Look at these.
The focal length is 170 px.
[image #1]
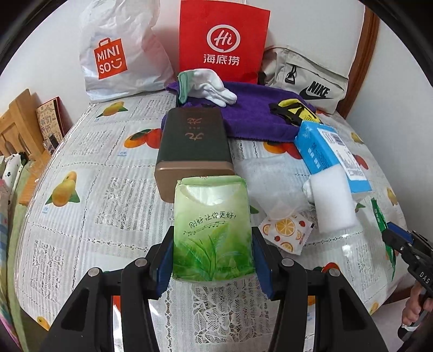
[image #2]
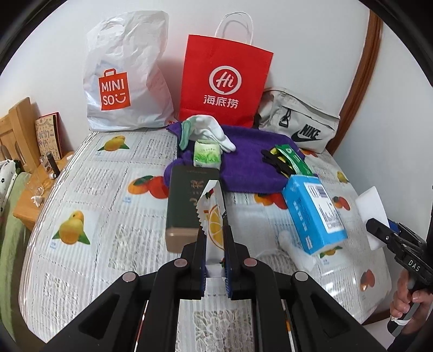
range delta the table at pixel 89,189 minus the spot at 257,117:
-0.25 m
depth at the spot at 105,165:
0.31 m
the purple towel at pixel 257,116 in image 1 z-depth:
0.33 m
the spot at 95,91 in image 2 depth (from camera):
0.28 m
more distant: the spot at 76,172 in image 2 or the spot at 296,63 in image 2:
the spot at 296,63 in image 2
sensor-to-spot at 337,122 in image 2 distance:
0.49 m
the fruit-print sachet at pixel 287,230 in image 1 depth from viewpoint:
0.18 m
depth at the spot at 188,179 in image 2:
0.24 m
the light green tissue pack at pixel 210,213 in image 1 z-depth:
0.11 m
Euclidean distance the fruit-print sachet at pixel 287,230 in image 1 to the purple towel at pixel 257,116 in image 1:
0.26 m
